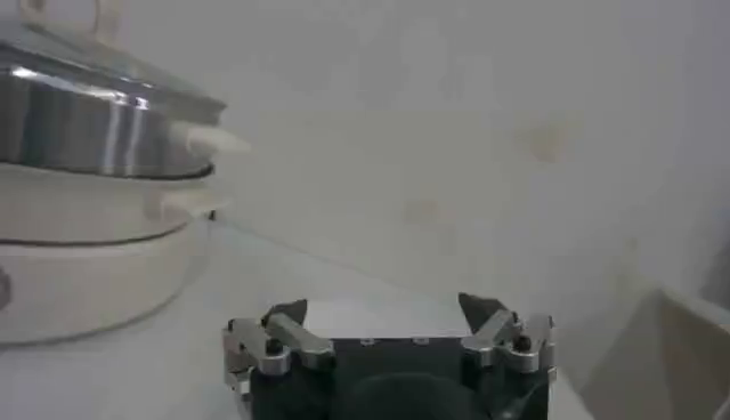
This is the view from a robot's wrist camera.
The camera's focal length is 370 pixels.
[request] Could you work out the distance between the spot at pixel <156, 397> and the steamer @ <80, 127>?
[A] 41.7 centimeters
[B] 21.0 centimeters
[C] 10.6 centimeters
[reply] [B]
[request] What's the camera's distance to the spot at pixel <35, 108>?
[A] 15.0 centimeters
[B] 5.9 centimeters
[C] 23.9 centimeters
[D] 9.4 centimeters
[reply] [C]
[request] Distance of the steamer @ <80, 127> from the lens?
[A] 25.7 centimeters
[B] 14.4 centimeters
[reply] [A]
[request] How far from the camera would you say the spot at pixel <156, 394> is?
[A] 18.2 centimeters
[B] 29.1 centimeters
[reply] [B]
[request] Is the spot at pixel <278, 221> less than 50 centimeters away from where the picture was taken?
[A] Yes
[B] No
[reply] [B]
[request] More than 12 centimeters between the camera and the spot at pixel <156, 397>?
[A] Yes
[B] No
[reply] [A]
